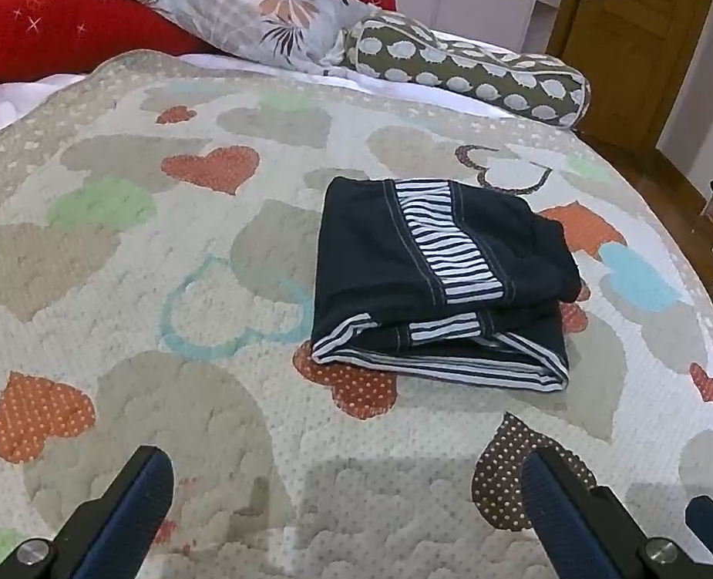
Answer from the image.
Input: Looking at this photo, is the floral pillow at (x=252, y=2) or the heart-patterned quilt at (x=59, y=341) farther from where the picture was taken?
Output: the floral pillow
Input: From the camera's point of view, is the spotted bolster at (x=468, y=64) more than 50 cm away?
Output: yes
Input: What is the depth value of the dark navy pants at (x=441, y=287), in cm? No need to be exact.
Output: 26 cm
